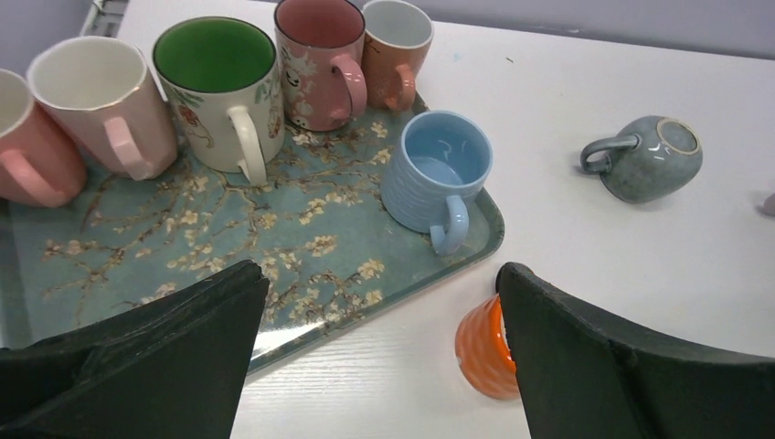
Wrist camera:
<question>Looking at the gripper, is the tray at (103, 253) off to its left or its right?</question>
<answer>Confirmed: left.</answer>
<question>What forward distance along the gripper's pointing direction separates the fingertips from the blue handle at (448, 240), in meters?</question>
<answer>That'd be 0.137 m.</answer>
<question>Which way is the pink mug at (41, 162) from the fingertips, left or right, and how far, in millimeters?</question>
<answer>It's 279 mm left.</answer>
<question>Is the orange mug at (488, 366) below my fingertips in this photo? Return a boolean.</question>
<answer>True.</answer>
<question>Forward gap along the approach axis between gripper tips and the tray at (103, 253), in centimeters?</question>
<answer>I'd say 11.8 cm.</answer>
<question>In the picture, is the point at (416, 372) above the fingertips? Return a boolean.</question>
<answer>False.</answer>
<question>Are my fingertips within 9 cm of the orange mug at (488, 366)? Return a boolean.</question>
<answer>False</answer>
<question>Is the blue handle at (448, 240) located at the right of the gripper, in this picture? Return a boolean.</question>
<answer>True</answer>
